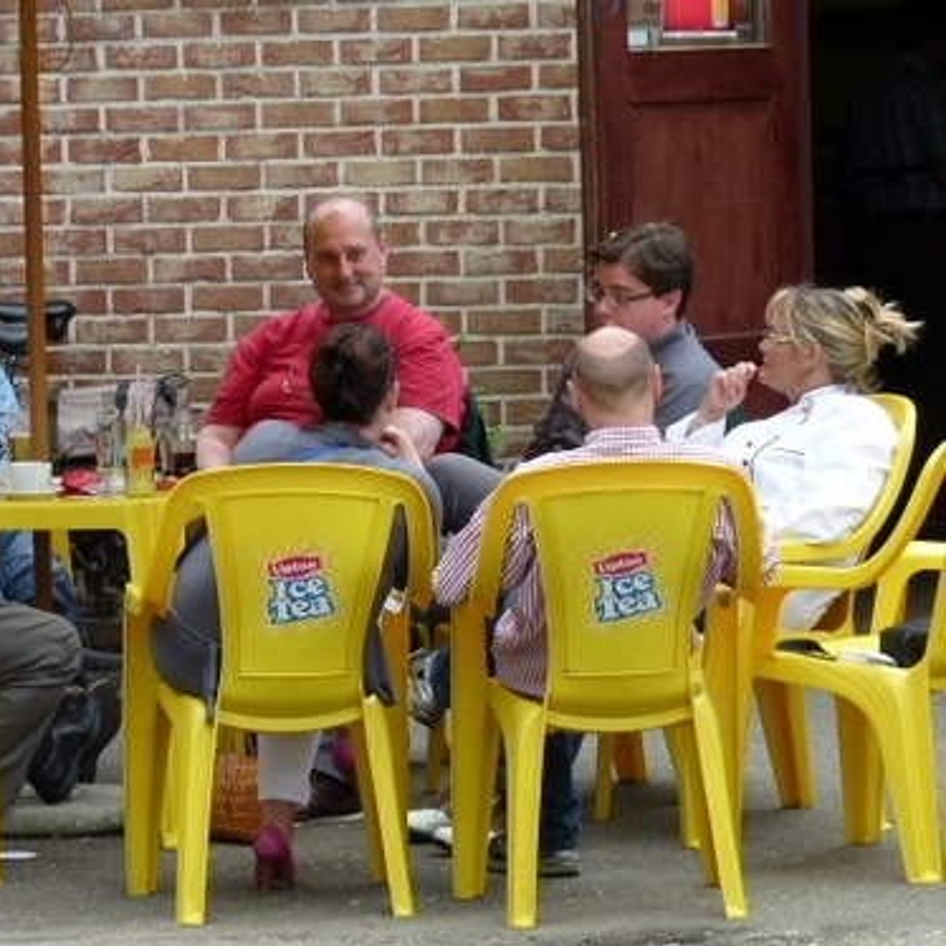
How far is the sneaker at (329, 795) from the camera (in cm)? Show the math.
Edge pixels: (300, 812), (361, 811)
Actual size across the view: about 12.6 cm
Size in pixels = sqrt((361 - 300)^2 + (812 - 811)^2) = 61 px
Focal length: about 6760 px
Distance = focal length * actual size / size in pixels = 6760 * 12.6 / 61 = 1396.3 cm
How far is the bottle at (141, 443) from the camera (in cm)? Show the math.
Edge pixels: (140, 380), (139, 495)
Actual size across the view: about 22.7 cm
Size in pixels = sqrt((140 - 139)^2 + (495 - 380)^2) = 115 px
Distance = focal length * actual size / size in pixels = 6760 * 22.7 / 115 = 1334.4 cm
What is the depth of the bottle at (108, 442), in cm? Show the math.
Edge pixels: (106, 392), (112, 493)
Actual size across the view: about 20.4 cm
Size in pixels = sqrt((112 - 106)^2 + (493 - 392)^2) = 101 px
Distance = focal length * actual size / size in pixels = 6760 * 20.4 / 101 = 1365.4 cm
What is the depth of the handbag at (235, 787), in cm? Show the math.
Edge pixels: (242, 733), (233, 843)
Actual size across the view: about 23.3 cm
Size in pixels = sqrt((242 - 233)^2 + (843 - 733)^2) = 110 px
Distance = focal length * actual size / size in pixels = 6760 * 23.3 / 110 = 1431.9 cm
